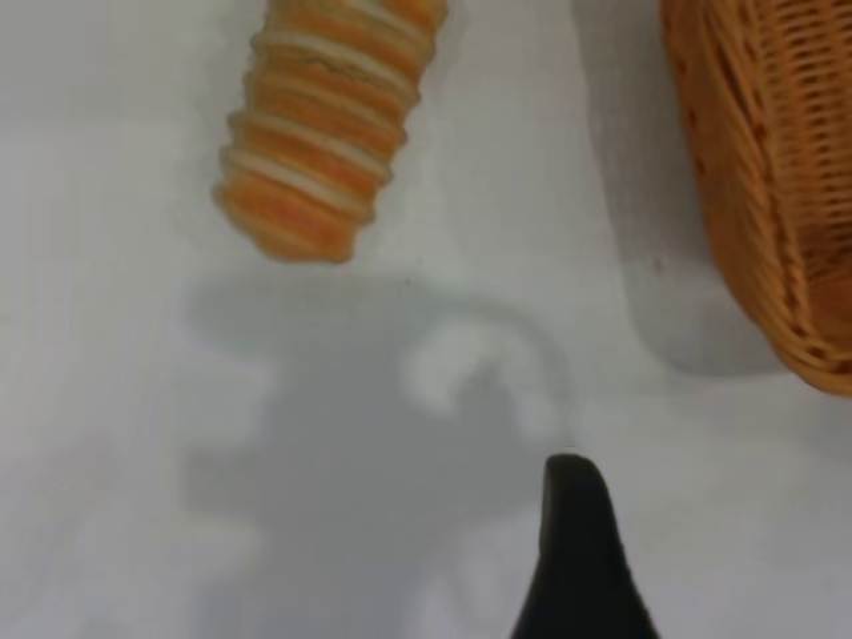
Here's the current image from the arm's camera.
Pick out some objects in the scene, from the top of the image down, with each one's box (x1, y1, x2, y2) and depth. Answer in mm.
brown wicker basket: [662, 0, 852, 395]; 252 mm
golden brown bread: [217, 0, 447, 262]; 290 mm

